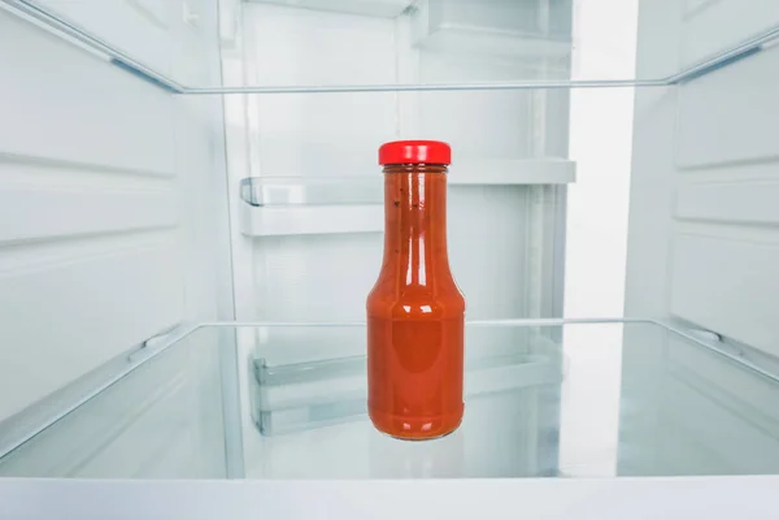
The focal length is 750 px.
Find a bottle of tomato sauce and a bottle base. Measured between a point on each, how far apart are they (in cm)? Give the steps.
Bottle of tomato sauce: pixel (416, 302), depth ≈ 49.1 cm
Bottle base: pixel (416, 425), depth ≈ 48.9 cm
Gap in the image plane ≈ 8.1 cm
Depth gap = 49.1 − 48.9 = 0.2 cm
Total distance = √(gap in the image plane² + depth gap²) = √(8.1² + 0.2²) = 8.1 cm
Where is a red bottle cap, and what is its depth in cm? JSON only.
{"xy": [414, 152], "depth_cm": 47.4}
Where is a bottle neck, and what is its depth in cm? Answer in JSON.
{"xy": [416, 220], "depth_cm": 49.0}
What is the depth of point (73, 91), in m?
0.579
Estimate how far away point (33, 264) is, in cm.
53.6
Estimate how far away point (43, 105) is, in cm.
54.0
